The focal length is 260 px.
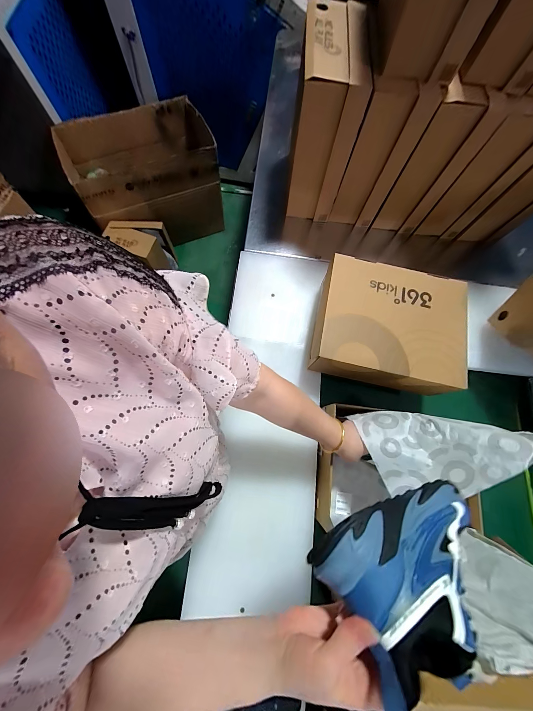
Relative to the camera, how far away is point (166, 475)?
0.244m

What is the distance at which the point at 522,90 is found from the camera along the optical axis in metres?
0.465

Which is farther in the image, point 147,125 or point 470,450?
point 147,125

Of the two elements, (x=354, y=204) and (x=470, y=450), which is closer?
(x=470, y=450)

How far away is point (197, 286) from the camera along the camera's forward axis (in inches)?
10.55

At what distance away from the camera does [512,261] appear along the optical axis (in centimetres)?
74.6

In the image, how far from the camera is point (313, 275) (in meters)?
0.673

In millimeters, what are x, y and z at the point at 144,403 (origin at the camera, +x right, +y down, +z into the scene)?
(-103, 40, 220)

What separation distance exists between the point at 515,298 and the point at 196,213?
1208 mm

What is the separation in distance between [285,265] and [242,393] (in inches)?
17.97

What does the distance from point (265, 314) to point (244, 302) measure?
0.063 meters

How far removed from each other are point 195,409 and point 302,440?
391 mm

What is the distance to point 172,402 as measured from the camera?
242 millimetres

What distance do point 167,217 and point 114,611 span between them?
53.70 inches

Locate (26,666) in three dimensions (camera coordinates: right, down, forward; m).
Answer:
(-0.154, 0.200, 0.168)

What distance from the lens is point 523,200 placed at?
60.9 centimetres

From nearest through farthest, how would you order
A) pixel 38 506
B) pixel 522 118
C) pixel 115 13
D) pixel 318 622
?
pixel 38 506, pixel 318 622, pixel 522 118, pixel 115 13

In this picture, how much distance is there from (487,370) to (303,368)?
475mm

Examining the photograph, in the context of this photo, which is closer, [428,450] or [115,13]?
[428,450]

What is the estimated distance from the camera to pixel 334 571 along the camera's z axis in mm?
241

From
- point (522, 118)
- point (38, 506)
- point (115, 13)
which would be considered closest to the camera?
point (38, 506)

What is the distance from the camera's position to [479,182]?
1.907ft

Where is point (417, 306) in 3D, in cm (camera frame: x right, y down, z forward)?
(31.8, -10.4, 55.3)
